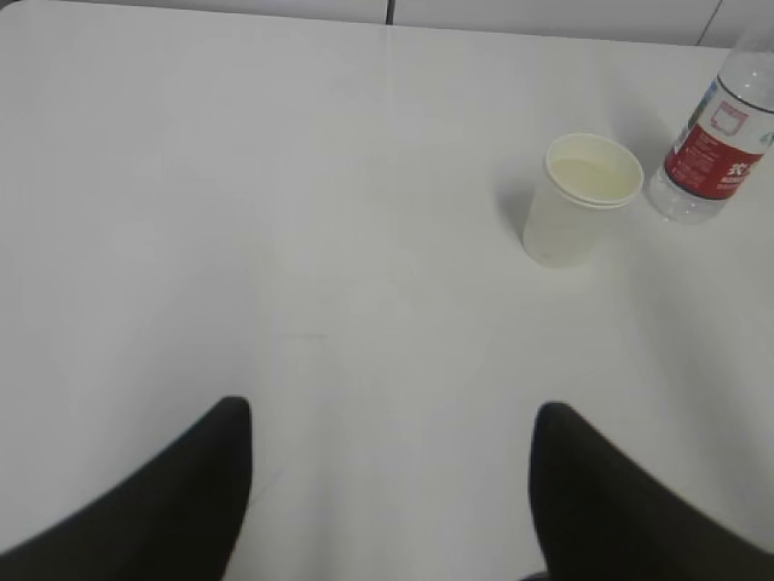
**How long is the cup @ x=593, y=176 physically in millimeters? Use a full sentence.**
Taking its longest dimension, the cup @ x=593, y=176 measures about 98 millimeters.

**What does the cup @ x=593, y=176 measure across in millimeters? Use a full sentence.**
The physical width of the cup @ x=593, y=176 comes out to 57 millimeters.

